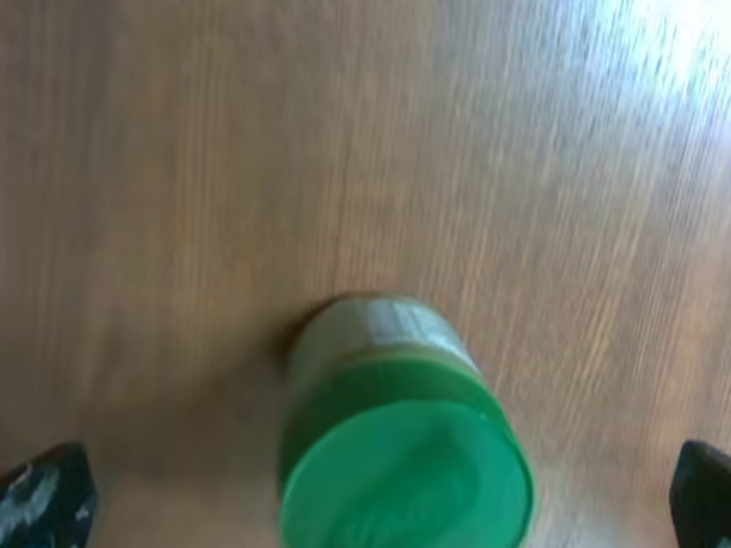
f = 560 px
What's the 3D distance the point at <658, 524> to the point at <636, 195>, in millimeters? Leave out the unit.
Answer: 160
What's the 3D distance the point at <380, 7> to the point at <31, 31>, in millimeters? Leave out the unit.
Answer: 110
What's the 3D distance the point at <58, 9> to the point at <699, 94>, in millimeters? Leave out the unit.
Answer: 221
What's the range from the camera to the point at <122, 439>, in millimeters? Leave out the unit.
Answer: 219
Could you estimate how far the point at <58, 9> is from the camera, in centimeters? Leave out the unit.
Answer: 17.4
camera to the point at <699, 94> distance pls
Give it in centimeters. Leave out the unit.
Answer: 19.8
